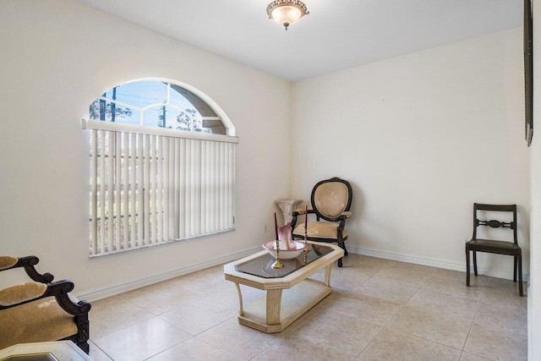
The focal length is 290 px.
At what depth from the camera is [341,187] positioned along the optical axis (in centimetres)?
436

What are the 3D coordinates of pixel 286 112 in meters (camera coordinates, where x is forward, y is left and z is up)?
(5.06, -0.29, 1.19)

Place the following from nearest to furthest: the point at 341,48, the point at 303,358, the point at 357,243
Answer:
the point at 303,358
the point at 341,48
the point at 357,243

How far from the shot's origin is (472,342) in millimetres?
2059

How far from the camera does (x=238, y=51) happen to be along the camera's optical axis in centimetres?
380

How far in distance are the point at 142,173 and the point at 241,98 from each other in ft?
6.02

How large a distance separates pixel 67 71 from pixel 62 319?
2.13 m

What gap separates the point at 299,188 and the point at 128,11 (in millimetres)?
3404

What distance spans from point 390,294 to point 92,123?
331cm

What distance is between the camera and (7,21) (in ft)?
7.58

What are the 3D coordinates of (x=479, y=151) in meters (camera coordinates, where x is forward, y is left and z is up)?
(3.44, -2.47, 0.34)

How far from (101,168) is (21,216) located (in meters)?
0.71

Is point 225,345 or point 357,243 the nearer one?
point 225,345

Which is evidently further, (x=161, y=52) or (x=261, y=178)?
(x=261, y=178)

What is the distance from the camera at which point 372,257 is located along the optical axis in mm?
4211

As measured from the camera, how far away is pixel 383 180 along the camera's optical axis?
415 cm

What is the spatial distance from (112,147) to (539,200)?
3.16 metres

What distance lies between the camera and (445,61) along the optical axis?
364 centimetres

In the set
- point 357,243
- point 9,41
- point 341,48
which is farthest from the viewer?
point 357,243

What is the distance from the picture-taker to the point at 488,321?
7.68 ft

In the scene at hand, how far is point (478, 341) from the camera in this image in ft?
6.79

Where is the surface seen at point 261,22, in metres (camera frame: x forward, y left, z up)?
(3.06, 0.09, 1.66)

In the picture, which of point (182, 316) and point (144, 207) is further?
point (144, 207)
